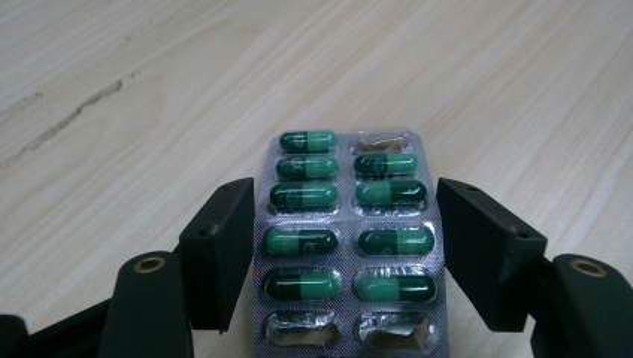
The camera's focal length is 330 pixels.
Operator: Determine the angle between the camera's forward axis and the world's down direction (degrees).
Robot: 23 degrees
